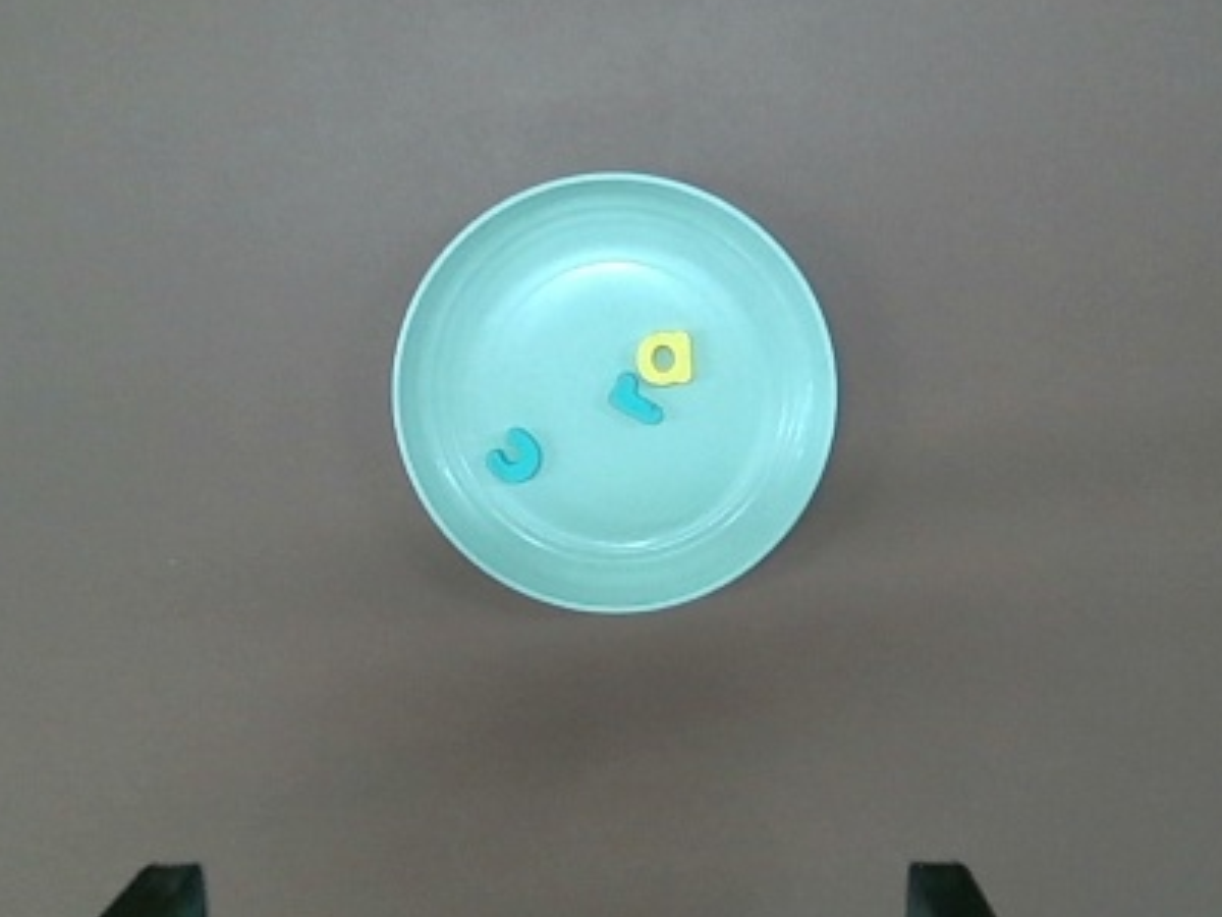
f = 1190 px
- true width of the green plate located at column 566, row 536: 19.8 cm
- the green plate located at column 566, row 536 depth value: 55.2 cm
